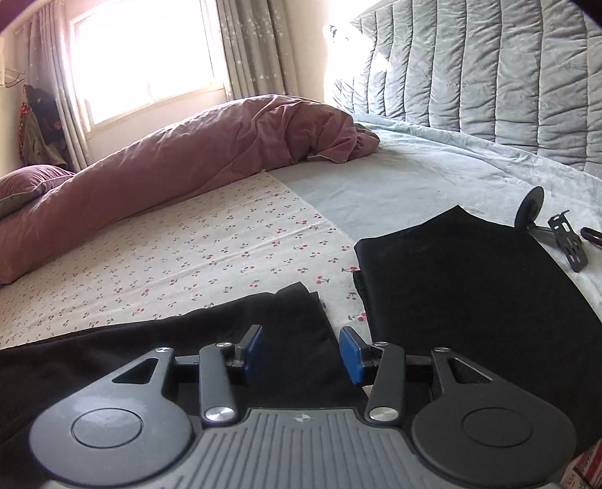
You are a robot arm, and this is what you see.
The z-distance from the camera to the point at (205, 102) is 6.4 ft.
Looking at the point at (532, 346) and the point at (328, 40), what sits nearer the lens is the point at (532, 346).
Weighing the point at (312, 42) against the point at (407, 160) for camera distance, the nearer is the point at (407, 160).
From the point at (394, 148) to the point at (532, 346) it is 2.3 ft.
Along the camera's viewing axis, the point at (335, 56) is 4.0 ft out.
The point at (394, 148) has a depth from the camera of 2.4 ft.
